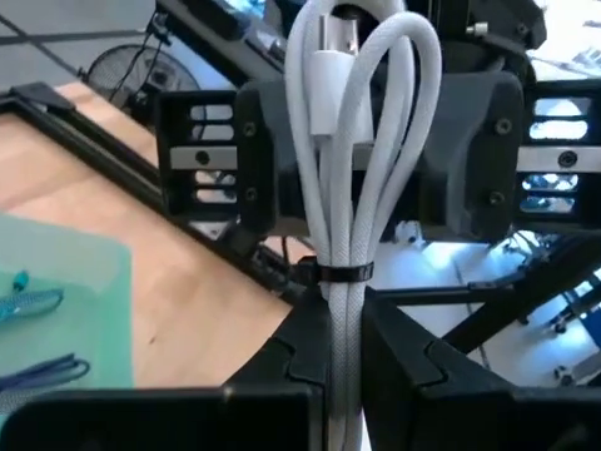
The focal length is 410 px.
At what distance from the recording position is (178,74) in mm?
1750

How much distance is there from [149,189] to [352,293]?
55.4cm

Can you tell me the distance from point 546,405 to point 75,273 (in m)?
0.465

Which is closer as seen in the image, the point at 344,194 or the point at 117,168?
the point at 344,194

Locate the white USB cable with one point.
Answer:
[341,188]

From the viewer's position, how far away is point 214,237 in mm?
597

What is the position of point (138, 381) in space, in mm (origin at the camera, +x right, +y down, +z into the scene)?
(-159, 153, 395)

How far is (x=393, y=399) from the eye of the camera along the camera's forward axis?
6.8 cm

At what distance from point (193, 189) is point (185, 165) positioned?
1.2 centimetres

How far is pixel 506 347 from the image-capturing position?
9.912 feet

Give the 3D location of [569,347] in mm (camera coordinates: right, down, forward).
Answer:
(2504, 1138, 3733)

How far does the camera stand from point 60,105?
1.906ft

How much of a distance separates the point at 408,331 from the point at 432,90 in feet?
0.172

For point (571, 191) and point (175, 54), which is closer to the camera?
point (571, 191)

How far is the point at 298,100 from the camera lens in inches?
3.50

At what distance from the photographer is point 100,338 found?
0.397 metres

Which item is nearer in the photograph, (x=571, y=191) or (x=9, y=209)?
(x=571, y=191)

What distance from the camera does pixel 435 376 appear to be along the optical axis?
6.1 cm
